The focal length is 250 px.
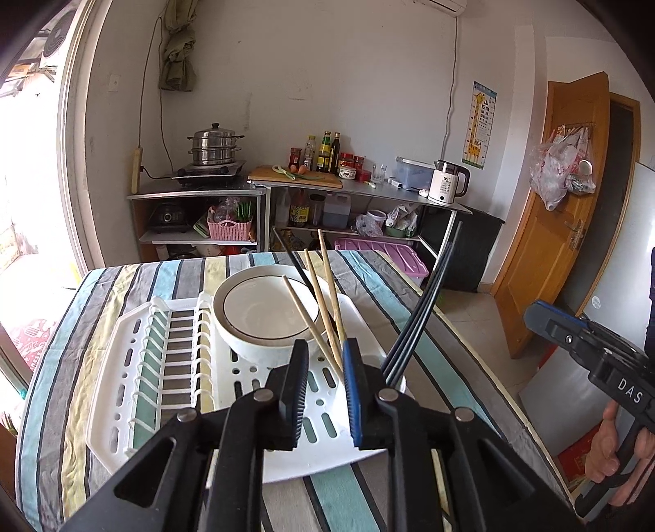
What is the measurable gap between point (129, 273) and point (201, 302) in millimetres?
228

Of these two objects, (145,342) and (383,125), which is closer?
(145,342)

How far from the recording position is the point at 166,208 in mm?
1122

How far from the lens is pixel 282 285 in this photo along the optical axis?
0.342m

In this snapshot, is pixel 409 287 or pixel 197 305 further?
pixel 409 287

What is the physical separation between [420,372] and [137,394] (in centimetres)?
37.6

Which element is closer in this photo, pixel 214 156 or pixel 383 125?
pixel 214 156

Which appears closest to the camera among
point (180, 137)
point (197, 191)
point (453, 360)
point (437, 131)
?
point (453, 360)

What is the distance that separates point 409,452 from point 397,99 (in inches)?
68.35

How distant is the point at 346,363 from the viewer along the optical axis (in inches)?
3.96

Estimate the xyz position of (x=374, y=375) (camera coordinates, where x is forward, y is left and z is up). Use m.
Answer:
(0.091, -0.020, -0.036)

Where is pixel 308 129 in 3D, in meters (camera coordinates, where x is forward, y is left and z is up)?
(1.313, 0.090, 0.907)

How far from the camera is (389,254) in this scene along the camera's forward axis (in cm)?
148.8

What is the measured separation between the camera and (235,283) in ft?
1.046

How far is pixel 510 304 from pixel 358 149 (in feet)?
5.136

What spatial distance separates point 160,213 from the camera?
3.680ft

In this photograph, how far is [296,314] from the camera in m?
0.314

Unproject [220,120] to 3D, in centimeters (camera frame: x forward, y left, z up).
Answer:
(120.1, 61.8, 96.7)

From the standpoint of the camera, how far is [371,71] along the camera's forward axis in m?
1.124

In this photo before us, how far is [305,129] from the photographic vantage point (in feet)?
4.294

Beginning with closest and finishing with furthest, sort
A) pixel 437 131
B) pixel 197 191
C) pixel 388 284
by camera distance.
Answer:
pixel 388 284 < pixel 197 191 < pixel 437 131

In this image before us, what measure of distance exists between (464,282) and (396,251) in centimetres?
79.3
